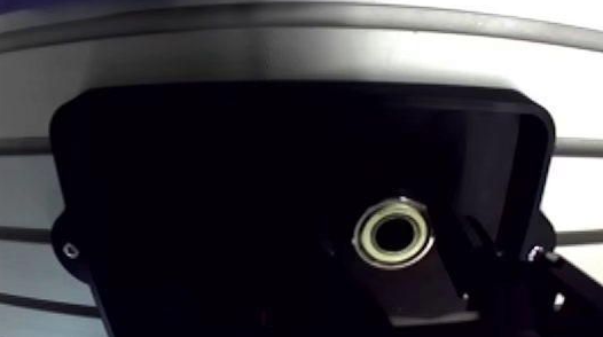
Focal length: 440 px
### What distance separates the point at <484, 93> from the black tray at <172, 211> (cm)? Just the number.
13.4

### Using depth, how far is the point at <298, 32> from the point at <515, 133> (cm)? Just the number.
9.5

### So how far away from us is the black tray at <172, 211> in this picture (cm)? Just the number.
17.9

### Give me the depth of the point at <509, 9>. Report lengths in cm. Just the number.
14.9

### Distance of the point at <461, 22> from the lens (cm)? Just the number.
15.6

